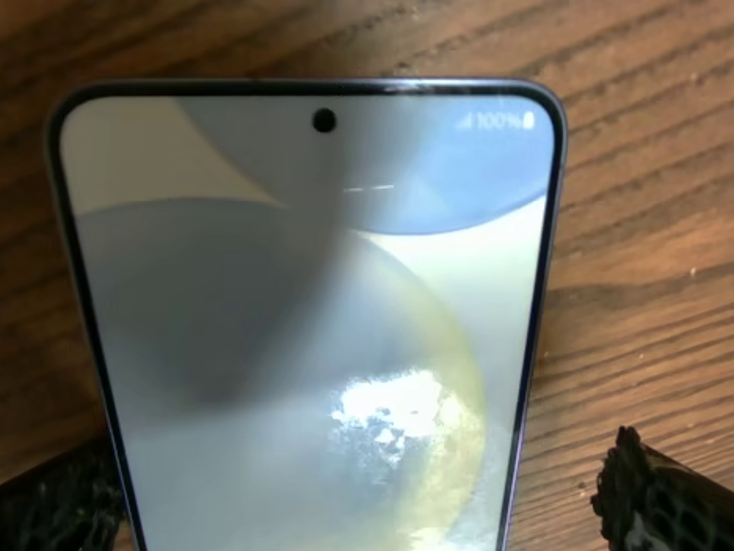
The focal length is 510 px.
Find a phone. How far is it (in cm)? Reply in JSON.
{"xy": [308, 218], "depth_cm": 7.8}
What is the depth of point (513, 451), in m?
0.104
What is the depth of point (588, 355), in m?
0.107
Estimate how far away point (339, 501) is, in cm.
10.1
